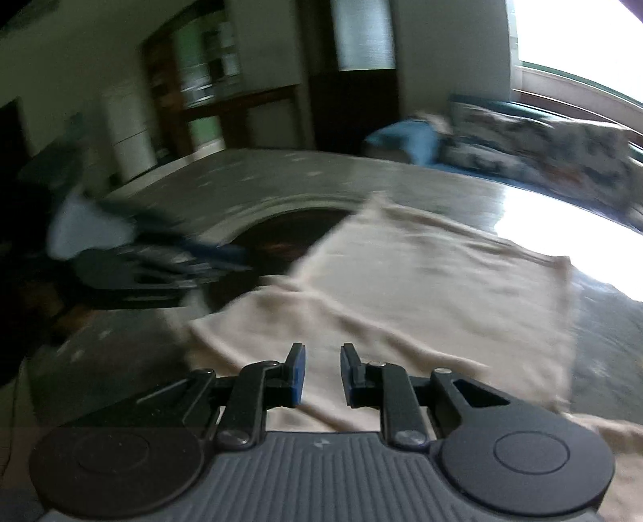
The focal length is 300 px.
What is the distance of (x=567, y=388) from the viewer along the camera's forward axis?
15.9cm

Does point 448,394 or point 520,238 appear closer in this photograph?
point 448,394

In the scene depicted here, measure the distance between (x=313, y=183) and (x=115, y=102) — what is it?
14.075 ft

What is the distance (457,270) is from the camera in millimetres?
278

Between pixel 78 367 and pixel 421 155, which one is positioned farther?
pixel 421 155

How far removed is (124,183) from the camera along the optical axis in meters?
3.59

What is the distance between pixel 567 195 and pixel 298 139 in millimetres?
2166

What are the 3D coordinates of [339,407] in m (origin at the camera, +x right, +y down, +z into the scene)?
(0.012, 0.095, 0.179)

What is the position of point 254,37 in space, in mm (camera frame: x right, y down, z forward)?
(-601, -2063, 2159)

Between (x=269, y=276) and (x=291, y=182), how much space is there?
0.879ft

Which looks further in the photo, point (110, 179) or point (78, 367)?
point (110, 179)

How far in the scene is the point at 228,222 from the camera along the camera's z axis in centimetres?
43.6

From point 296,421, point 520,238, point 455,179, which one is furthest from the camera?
point 455,179

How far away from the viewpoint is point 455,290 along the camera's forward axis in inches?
10.14

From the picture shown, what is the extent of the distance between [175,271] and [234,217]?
0.840 ft

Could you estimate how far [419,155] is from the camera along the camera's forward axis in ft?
4.24

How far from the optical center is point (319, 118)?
7.915 feet

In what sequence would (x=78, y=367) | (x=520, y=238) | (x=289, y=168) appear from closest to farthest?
(x=78, y=367), (x=520, y=238), (x=289, y=168)

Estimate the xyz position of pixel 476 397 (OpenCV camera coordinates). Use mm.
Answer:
(45, 38, 72)

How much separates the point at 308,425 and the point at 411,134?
1362 mm

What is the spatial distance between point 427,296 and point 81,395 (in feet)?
1.14

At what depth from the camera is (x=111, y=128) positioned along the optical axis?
308.8 centimetres

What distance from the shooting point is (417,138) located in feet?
4.19
